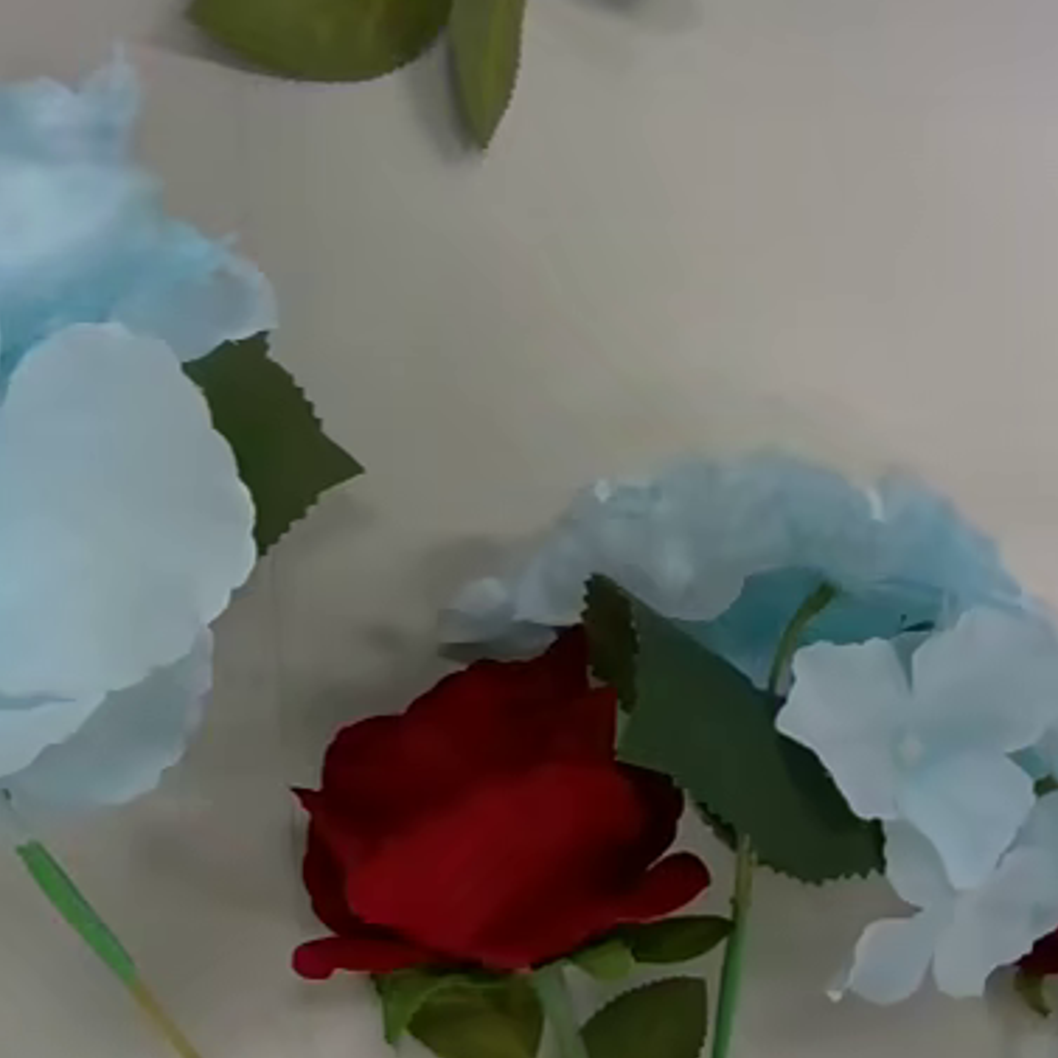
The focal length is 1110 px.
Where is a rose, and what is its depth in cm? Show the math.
Location: (484, 806)
Opposite edges: (423, 697), (519, 970)
Size in the image = √((519 − 423)² + (970 − 697)²) = 289 px
True size ≈ 5.9 cm
Distance from the camera = focal length × true size ÷ size in the image = 1110 × 5.9 ÷ 289 = 22.7 cm
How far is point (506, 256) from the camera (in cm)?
30.1
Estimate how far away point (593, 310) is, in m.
0.312
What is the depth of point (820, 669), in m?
0.216
